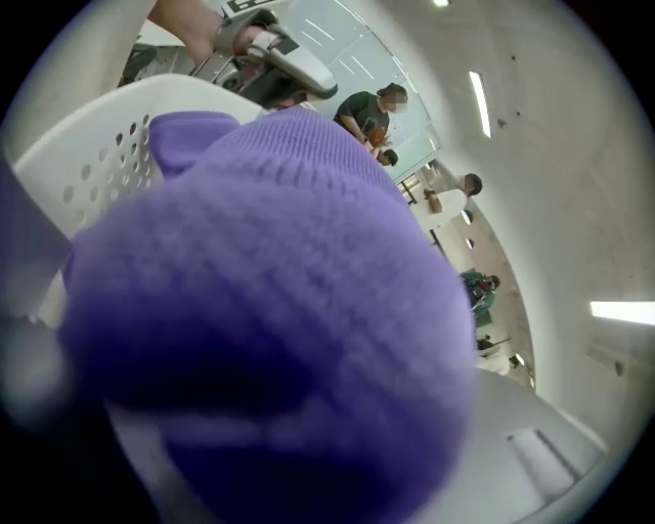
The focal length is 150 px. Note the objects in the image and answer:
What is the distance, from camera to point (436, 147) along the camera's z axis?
2800mm

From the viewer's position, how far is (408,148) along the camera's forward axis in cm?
288.3

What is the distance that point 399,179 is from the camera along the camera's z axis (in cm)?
373.6

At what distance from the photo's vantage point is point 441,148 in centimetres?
280.7

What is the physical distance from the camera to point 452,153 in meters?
2.736

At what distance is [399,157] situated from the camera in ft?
10.151

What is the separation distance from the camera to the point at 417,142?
2.722 m
